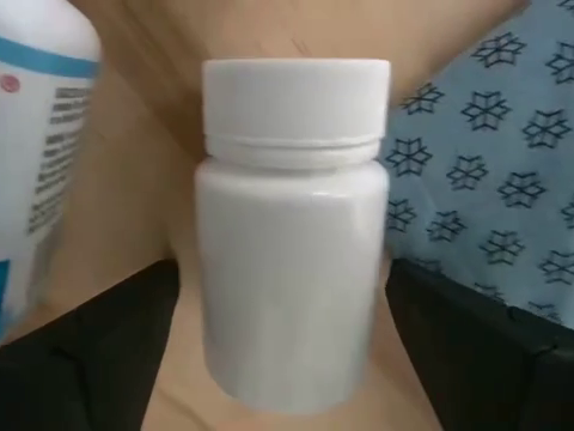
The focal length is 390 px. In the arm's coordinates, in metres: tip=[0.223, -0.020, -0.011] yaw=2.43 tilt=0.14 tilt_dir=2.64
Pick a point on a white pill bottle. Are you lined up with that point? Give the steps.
White pill bottle: pixel (289, 228)
Spot straight below the gripper: (290, 282)
Gap right in the picture ≈ -0.005 m
Gap up in the picture ≈ 0.024 m
Picture right, in the arm's axes = (cos(yaw), sin(yaw)) = (cos(2.43), sin(2.43)) = (-0.757, 0.653)
Picture up, in the arm's axes = (-sin(yaw), cos(yaw)) = (-0.653, -0.757)
Move = gap right * picture right + gap up * picture up = -0.005 * (-0.757, 0.653) + 0.024 * (-0.653, -0.757) = (-0.012, -0.021) m
New position = tip + move = (0.223, -0.020) + (-0.012, -0.021) = (0.211, -0.041) m
Distance to move = sqrt((-0.012)^2 + (-0.021)^2) = 0.024 m
Lined up (within 0.02 m)? 0.024 >= 0.02, so no
